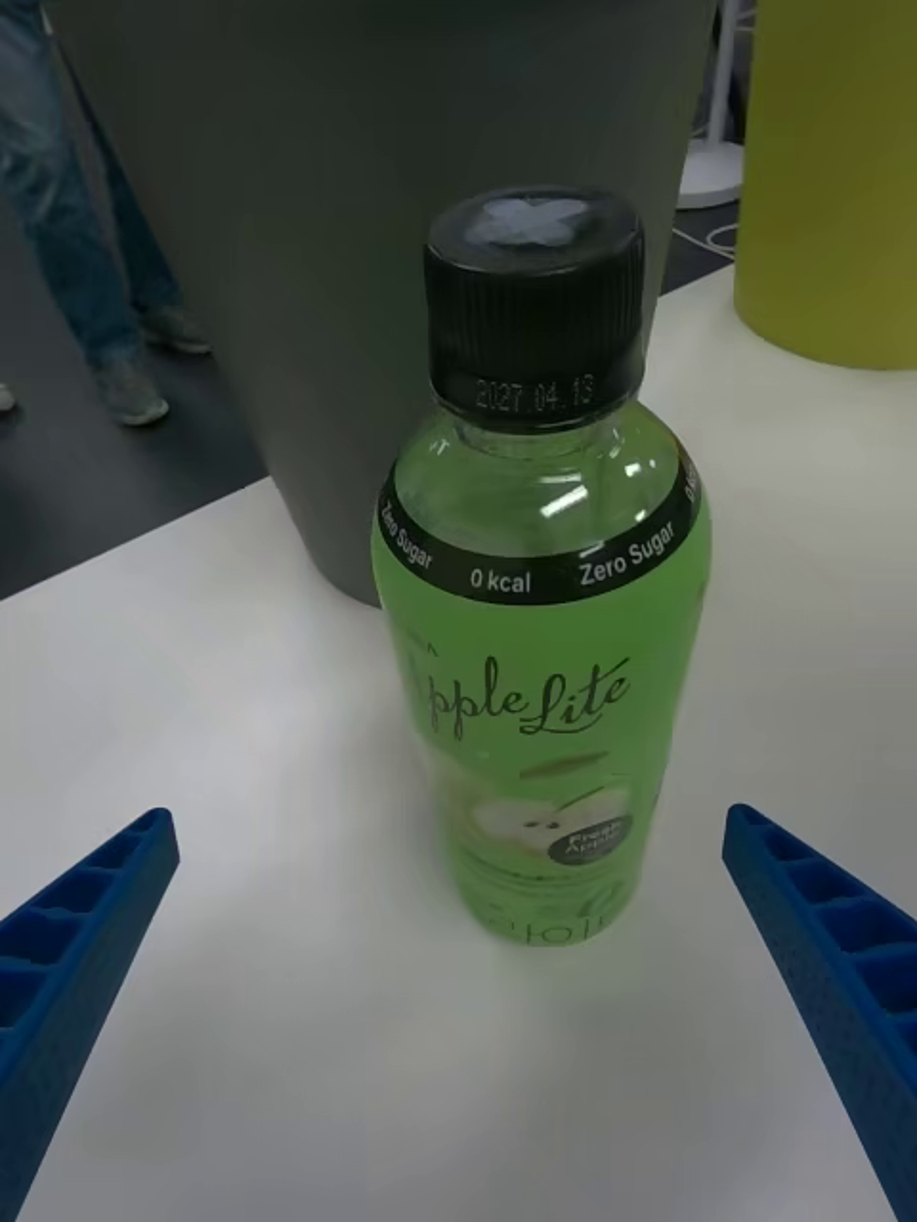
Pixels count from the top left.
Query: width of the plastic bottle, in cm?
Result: 6 cm
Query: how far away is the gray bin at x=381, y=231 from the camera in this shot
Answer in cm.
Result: 19 cm
